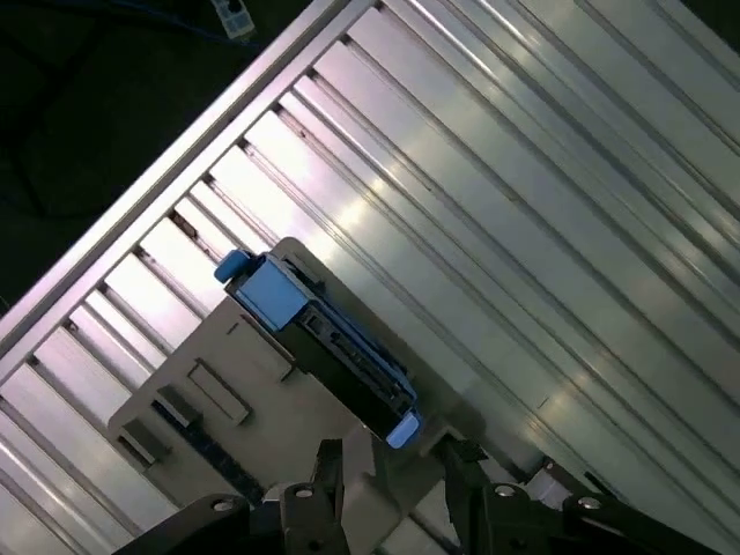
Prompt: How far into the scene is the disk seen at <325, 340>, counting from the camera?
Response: Roughly 21.0 centimeters

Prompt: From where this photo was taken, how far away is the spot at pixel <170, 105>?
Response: Roughly 119.2 centimeters

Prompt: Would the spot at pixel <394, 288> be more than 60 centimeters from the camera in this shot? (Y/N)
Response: N

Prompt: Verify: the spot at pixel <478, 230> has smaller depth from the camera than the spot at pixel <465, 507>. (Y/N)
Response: N

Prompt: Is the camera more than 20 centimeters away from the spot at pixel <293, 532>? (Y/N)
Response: N

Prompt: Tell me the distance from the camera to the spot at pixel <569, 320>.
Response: Roughly 37.0 centimeters

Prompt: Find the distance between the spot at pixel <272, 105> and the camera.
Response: Roughly 37.2 centimeters

